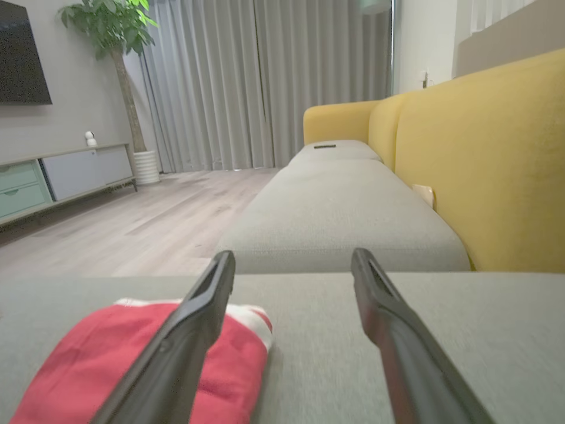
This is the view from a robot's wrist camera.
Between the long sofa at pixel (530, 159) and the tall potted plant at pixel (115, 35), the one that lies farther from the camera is the tall potted plant.
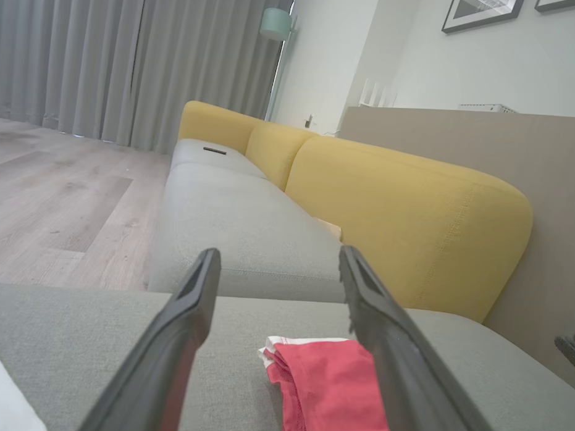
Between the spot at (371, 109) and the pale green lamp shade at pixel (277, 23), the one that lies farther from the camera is the pale green lamp shade at pixel (277, 23).
